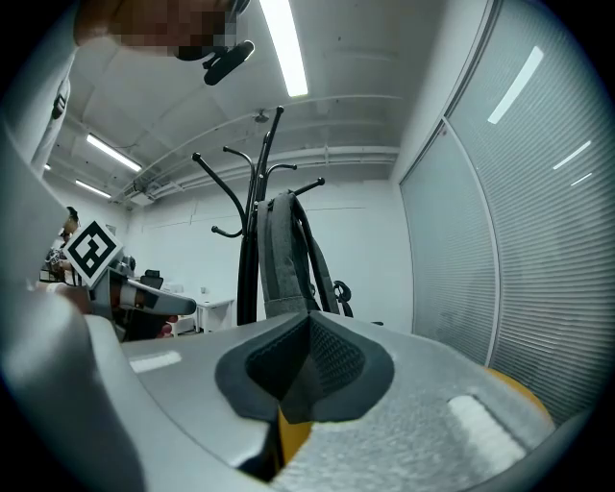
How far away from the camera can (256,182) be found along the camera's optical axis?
0.403 m

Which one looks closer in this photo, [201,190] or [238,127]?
[238,127]

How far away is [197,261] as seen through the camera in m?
2.160

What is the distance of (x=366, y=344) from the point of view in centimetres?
6.1

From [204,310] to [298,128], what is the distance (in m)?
2.828

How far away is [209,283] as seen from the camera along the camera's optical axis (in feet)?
6.713

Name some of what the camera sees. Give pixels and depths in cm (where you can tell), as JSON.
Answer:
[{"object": "backpack", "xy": [280, 260]}, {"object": "coat rack", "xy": [251, 222], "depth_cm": 36.9}]

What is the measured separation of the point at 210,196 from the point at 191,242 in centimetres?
94.0

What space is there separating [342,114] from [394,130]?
30.28 inches

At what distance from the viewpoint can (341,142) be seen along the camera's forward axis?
1974 millimetres

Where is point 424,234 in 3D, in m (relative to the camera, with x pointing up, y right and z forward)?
(0.076, 1.170, 1.257)

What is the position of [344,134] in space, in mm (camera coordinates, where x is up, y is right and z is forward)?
(1682, 545, 1921)

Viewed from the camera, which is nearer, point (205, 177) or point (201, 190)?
point (205, 177)

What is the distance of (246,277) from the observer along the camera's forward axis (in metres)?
0.347

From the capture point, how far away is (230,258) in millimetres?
2077

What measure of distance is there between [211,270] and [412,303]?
2913 millimetres

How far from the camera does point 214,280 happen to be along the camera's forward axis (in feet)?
6.708

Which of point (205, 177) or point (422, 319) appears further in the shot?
point (205, 177)
